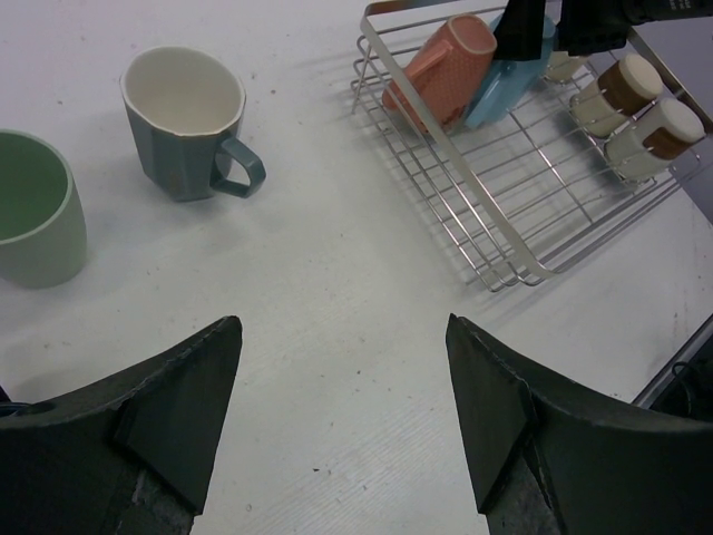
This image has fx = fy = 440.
- Which way would a fan aimed from the green cup @ 42,231 at the light blue mug @ 508,80 push the air, left or right as seen by the camera?
- Right.
- An arm moving in from the image's left side grabs the first object it reaches horizontally. Which is it, the light blue mug @ 508,80 or the green cup @ 42,231?
- The green cup.
- To push the grey-blue mug @ 184,100 aside, should the gripper travel along the left or right part of the frame?
- Left.
- If paint floods the photo upward from the bottom, does the light blue mug @ 508,80 stay clear of it longer than the green cup @ 42,231?
- Yes.
